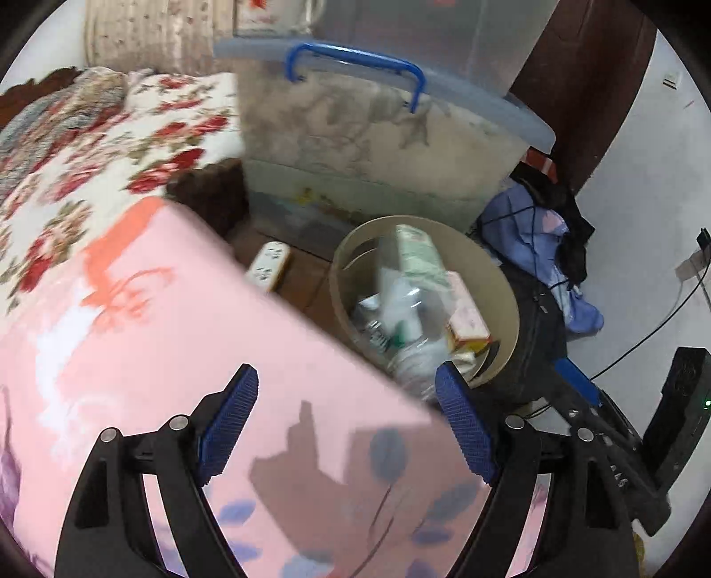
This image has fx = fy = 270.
[INFO] the spot at (180, 347) depth value: 7.1 inches
[INFO] the spot at (557, 304) or the pink blanket at (178, 338) in front: the pink blanket at (178, 338)
[INFO] straight-line distance the pink blanket at (178, 338) to the spot at (308, 118): 11.6 inches
